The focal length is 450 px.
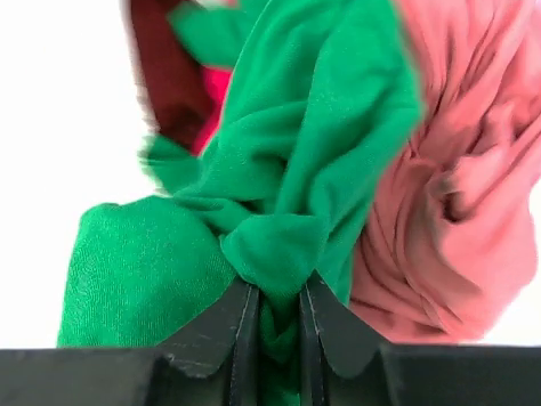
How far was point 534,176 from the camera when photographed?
0.233 m

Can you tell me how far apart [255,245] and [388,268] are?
0.176 meters

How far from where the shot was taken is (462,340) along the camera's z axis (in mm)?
254

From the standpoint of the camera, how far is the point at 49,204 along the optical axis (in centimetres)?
33.3

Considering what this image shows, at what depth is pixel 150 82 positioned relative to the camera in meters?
0.255

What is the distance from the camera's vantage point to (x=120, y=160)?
0.342 m

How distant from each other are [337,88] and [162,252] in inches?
2.97

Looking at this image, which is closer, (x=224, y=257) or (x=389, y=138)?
(x=224, y=257)

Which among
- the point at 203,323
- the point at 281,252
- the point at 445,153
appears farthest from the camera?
the point at 445,153

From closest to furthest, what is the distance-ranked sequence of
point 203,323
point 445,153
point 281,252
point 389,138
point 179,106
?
point 203,323 < point 281,252 < point 389,138 < point 445,153 < point 179,106

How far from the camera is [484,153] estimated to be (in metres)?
0.218

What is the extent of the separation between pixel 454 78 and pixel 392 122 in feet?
0.346

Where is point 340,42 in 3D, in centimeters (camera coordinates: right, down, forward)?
(2.4, -5.5, 15.4)

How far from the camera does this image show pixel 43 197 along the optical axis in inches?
13.09

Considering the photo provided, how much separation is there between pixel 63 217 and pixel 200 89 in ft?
0.496

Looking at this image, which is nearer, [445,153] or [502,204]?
[502,204]

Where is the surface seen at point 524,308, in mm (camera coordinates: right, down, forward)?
(167, 69, 289)

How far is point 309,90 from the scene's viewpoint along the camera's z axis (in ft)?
0.482

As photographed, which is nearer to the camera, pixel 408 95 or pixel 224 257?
pixel 224 257

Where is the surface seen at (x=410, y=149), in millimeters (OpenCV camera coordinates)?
(79, -30, 251)

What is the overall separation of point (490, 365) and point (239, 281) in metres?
0.094

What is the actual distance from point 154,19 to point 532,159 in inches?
8.57

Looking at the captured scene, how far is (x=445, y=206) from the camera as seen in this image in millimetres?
225
